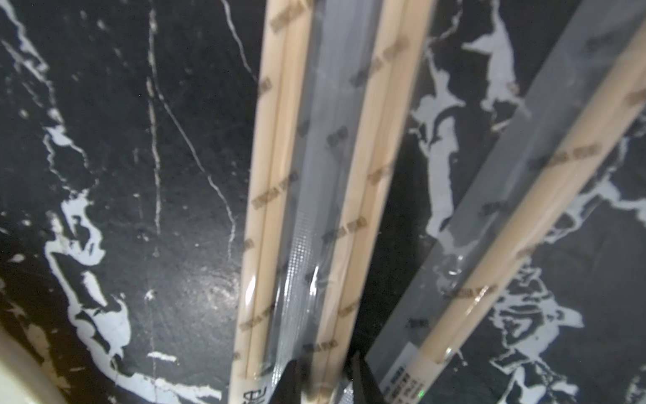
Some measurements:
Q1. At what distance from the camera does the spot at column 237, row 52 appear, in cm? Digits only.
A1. 6.4

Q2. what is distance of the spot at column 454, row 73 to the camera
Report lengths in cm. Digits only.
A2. 6.1

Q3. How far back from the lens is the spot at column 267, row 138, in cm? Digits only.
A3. 6.7

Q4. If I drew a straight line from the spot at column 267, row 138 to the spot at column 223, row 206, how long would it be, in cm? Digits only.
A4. 2.1

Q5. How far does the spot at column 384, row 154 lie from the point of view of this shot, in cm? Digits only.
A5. 6.6

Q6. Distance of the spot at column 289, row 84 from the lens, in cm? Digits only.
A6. 6.4

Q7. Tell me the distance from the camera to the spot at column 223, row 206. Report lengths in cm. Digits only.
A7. 7.4

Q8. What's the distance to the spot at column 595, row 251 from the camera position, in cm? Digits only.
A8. 6.9

